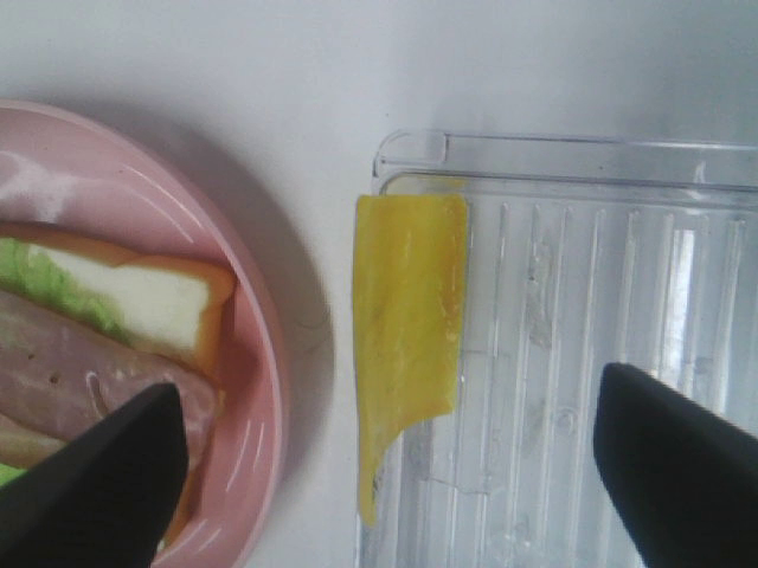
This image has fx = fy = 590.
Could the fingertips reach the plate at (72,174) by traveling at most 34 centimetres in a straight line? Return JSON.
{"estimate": true}
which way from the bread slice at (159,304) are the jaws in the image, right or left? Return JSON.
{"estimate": "right"}
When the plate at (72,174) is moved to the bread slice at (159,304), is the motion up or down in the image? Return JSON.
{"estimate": "down"}
